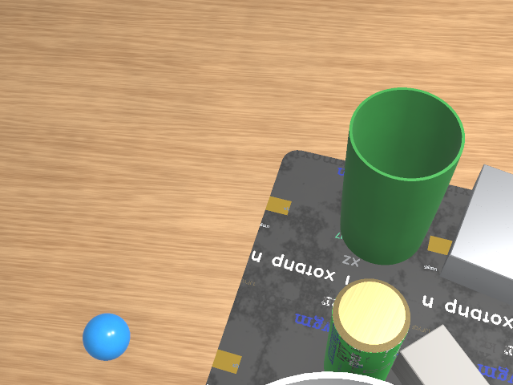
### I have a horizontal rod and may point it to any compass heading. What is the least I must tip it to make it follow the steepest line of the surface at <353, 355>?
90°

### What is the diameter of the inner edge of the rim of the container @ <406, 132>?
8.1 cm

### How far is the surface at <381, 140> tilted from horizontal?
89°

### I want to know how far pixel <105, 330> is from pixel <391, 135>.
29.2 cm

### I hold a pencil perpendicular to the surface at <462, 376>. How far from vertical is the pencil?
0°

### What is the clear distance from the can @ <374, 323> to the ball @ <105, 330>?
16.6 cm

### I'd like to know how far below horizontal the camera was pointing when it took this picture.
60°

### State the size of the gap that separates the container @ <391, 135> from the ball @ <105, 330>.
21.0 cm

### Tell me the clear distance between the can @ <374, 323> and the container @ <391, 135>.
6.9 cm

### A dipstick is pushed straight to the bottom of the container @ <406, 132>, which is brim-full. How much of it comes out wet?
15.2 cm

